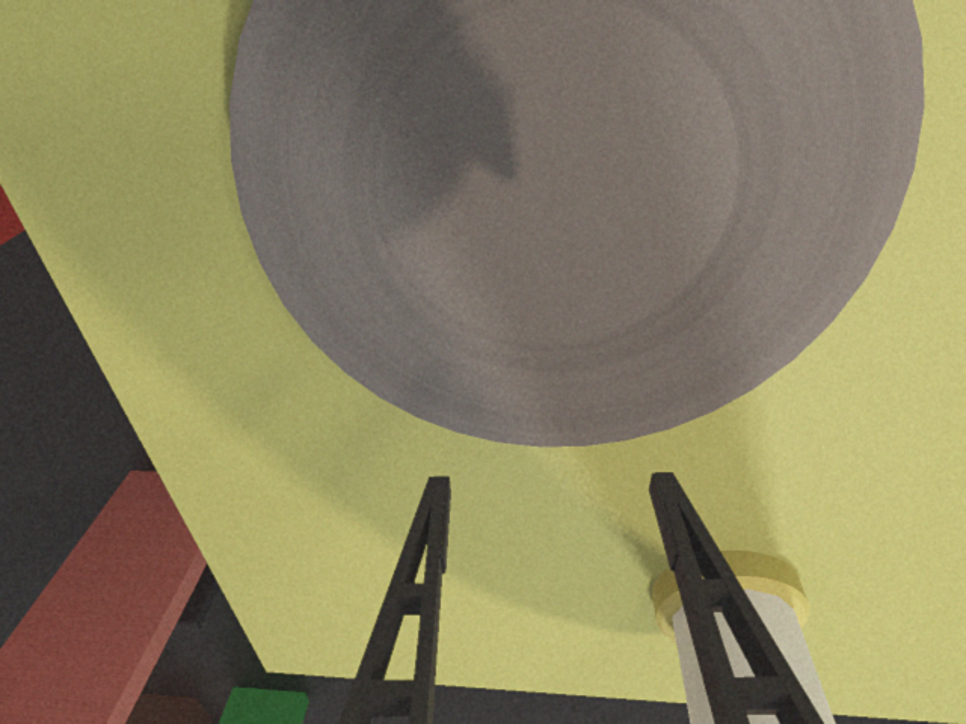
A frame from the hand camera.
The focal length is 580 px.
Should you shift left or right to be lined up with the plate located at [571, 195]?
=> right
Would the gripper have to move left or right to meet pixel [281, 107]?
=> left
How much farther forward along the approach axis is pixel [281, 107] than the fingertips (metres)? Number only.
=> 0.122
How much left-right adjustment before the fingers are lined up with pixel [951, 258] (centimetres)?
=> right by 16.5
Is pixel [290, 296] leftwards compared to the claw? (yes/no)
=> Yes
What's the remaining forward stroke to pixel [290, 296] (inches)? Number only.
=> 4.7
